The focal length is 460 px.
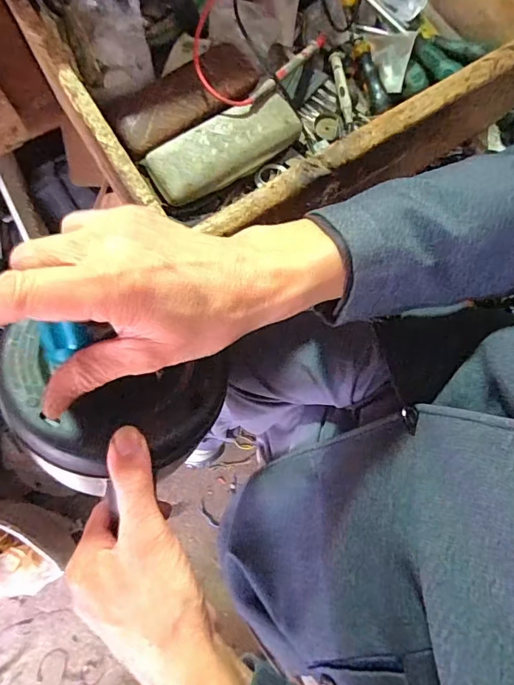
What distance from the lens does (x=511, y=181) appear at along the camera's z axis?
0.294 m

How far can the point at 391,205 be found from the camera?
0.283 meters

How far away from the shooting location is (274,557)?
451 mm

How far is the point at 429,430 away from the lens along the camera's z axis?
298 millimetres

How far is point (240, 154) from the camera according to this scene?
407mm

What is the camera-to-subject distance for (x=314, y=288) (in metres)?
0.264

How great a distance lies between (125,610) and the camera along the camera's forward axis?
0.245 metres

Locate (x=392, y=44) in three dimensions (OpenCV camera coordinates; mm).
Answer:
(133, -298, 452)

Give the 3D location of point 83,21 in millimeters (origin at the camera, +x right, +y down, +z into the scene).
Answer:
(-150, -277, 374)

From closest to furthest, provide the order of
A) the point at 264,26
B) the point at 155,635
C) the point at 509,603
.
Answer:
the point at 509,603
the point at 155,635
the point at 264,26

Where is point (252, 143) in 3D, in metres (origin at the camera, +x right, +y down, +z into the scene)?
(-0.006, -0.183, 0.411)

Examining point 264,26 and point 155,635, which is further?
point 264,26

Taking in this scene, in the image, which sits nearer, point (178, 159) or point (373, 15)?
point (178, 159)

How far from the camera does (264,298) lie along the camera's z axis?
25.2cm

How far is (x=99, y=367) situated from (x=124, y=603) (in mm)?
128

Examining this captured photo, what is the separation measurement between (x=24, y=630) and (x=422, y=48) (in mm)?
1130

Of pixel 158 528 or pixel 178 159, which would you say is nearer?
pixel 158 528

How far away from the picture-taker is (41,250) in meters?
0.218

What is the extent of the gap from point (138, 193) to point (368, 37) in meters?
0.316

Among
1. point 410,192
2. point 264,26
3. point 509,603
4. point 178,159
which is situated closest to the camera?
point 509,603

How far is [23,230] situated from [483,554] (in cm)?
75.0

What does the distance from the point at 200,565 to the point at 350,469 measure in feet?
2.205

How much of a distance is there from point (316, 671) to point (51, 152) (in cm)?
78.9
